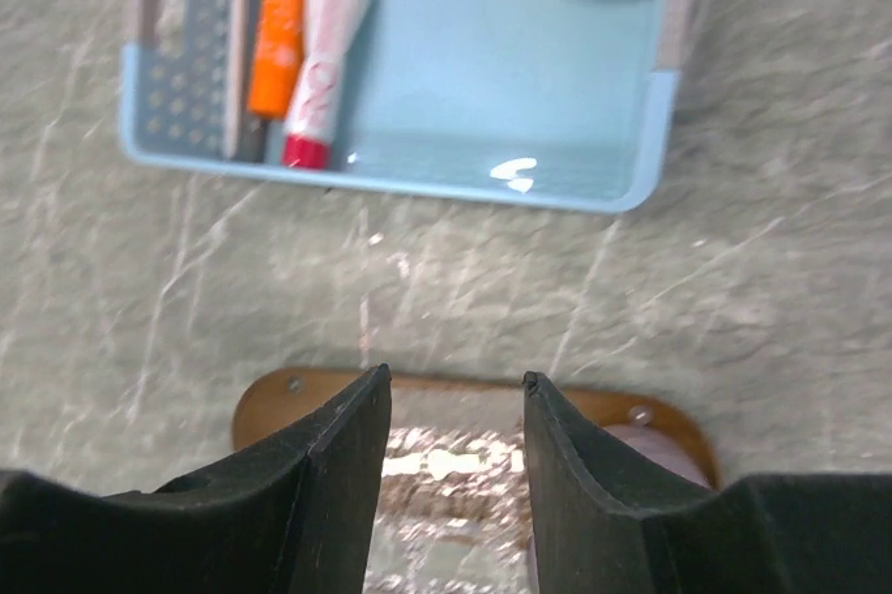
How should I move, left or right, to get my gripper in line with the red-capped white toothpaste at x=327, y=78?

Looks like left.

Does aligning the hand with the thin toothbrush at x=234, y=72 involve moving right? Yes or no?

No.

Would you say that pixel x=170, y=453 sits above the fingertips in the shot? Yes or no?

No.

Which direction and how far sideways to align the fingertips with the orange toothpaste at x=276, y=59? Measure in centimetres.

Best guess: 12.0 centimetres to the left.

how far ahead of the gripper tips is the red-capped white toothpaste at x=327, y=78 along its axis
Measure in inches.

Looks like 9.7 inches.

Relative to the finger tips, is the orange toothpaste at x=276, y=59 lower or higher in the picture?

In the picture, the orange toothpaste at x=276, y=59 appears higher than the finger tips.

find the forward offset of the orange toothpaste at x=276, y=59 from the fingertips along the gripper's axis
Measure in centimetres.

Approximately 26.6 centimetres.

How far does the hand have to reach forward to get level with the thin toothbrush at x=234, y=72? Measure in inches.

About 10.8 inches along the axis.

